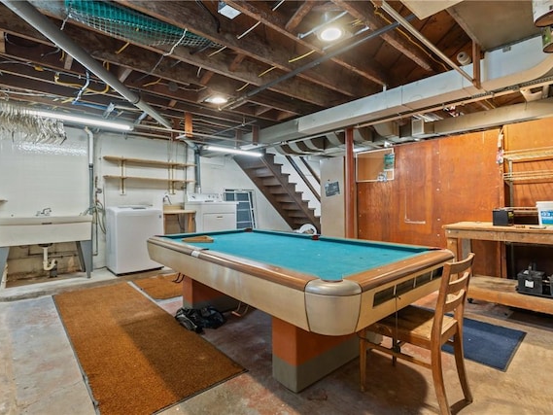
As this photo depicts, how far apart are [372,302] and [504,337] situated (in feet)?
6.72

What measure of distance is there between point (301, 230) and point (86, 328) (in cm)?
478

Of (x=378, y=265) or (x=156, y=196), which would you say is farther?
(x=156, y=196)

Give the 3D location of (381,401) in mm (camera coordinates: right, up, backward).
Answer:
(618, -1147, -1742)

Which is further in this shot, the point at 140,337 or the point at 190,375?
the point at 140,337

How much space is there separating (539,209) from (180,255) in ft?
11.2

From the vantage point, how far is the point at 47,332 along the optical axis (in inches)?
106

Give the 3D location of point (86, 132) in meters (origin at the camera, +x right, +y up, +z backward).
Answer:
(-3.36, 1.32, -5.17)

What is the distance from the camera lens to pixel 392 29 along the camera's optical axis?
2.27 meters

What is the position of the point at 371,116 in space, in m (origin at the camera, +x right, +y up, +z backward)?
(1.13, 1.08, -3.50)

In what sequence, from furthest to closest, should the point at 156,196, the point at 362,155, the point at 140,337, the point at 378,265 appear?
1. the point at 156,196
2. the point at 362,155
3. the point at 140,337
4. the point at 378,265

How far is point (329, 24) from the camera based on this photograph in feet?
7.13

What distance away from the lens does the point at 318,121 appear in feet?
13.1

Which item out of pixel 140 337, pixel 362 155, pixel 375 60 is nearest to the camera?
pixel 140 337

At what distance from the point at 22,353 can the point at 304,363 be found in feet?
7.42

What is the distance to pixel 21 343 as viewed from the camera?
2.49 metres

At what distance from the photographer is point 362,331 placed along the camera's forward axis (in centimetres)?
181

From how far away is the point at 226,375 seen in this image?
6.59 feet

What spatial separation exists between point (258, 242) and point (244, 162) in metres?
4.53

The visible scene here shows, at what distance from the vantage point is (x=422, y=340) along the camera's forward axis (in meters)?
1.61

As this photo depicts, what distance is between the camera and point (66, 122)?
16.0 ft

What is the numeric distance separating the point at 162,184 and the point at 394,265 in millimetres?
5525

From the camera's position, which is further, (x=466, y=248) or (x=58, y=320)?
(x=466, y=248)
